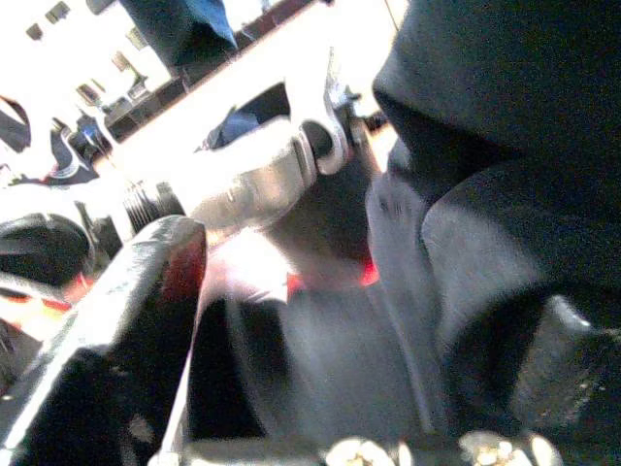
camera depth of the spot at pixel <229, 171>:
29.7 centimetres
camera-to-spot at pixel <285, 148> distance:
30.8 centimetres
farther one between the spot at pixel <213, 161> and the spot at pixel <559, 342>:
the spot at pixel <213, 161>
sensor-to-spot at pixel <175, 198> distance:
28.7 centimetres
